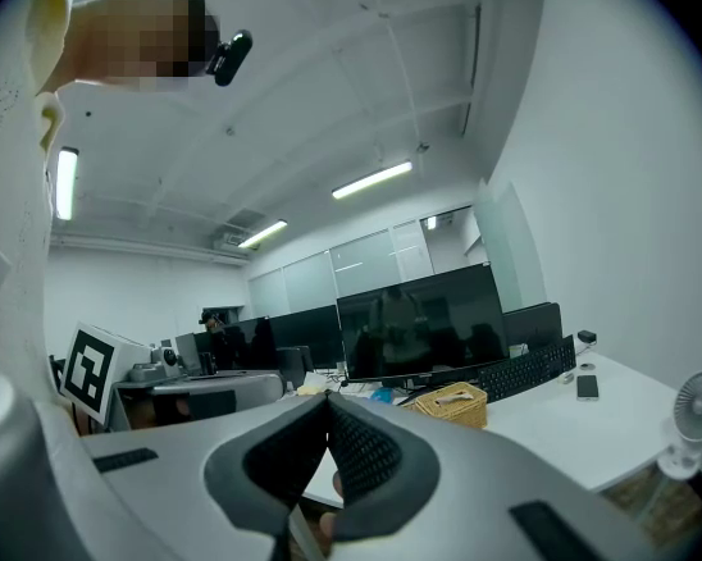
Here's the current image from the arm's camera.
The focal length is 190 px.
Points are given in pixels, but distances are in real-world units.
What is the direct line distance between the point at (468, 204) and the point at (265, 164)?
about 3.24 m

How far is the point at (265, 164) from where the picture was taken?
about 2.60 m

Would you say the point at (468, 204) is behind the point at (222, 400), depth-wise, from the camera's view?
yes

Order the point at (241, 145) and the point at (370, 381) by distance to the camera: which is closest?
the point at (370, 381)

